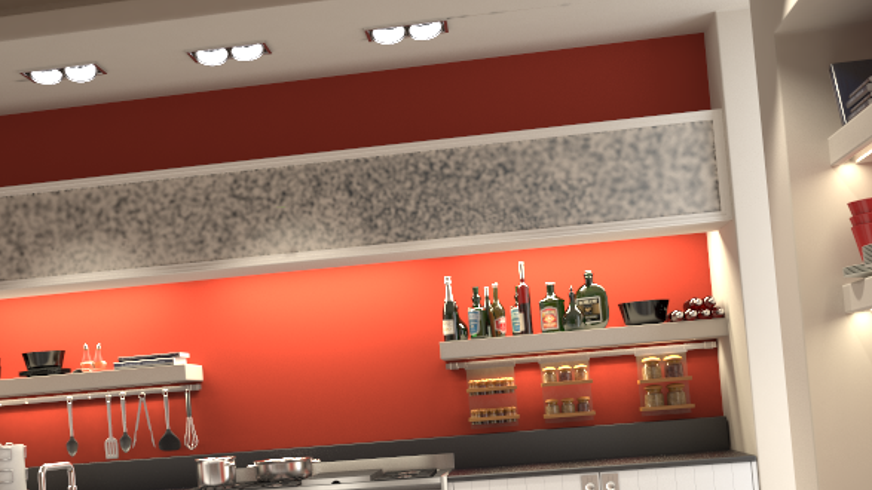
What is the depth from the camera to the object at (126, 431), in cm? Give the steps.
Opposite edges: (124, 393), (124, 453)
True size across the view ≈ 32.1 cm
Apparent size = 453 - 393 = 60 px
Focal length ≈ 1320 px
Distance = focal length · true size / apparent size = 1320 · 32.1 / 60 = 706.2 cm
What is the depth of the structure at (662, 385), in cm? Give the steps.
Opposite edges: (665, 346), (665, 415)
True size across the view ≈ 34.8 cm
Apparent size = 415 - 346 = 69 px
Distance = focal length · true size / apparent size = 1320 · 34.8 / 69 = 665.7 cm
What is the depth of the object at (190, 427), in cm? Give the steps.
Opposite edges: (190, 390), (190, 449)
True size across the view ≈ 31.5 cm
Apparent size = 449 - 390 = 59 px
Distance = focal length · true size / apparent size = 1320 · 31.5 / 59 = 704.7 cm
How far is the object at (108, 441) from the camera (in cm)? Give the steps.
Opposite edges: (109, 393), (109, 460)
True size across the view ≈ 36.4 cm
Apparent size = 460 - 393 = 67 px
Distance = focal length · true size / apparent size = 1320 · 36.4 / 67 = 717.1 cm
